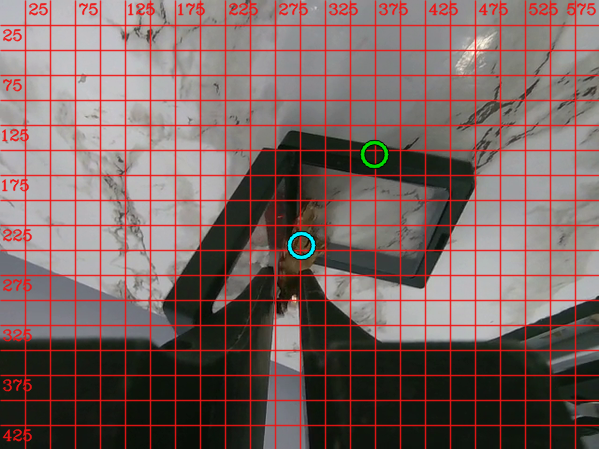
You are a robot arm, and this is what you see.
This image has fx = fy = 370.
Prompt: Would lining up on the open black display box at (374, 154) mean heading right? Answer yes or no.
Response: Yes.

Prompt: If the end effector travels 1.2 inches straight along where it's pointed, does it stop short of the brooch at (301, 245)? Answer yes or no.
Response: No.

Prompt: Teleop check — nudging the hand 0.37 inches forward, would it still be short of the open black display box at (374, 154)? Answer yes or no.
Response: Yes.

